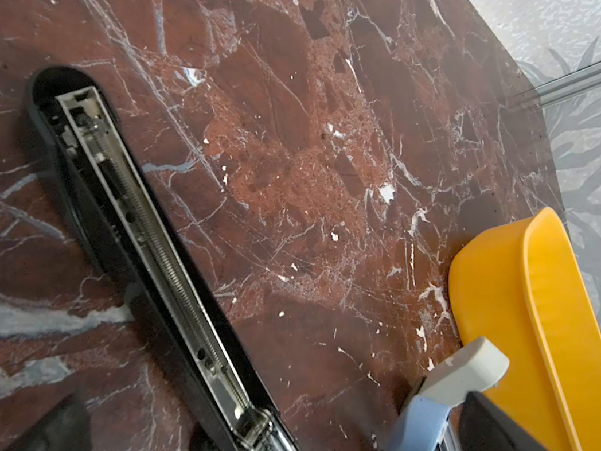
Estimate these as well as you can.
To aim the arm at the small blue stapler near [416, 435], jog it 7cm right and 9cm down.
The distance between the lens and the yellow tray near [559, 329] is 39cm.
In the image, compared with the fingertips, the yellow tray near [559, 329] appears higher.
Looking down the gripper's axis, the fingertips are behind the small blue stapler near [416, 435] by 5cm.
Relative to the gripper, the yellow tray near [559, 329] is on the right.
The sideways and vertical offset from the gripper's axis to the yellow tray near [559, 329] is 29cm right and 20cm down.
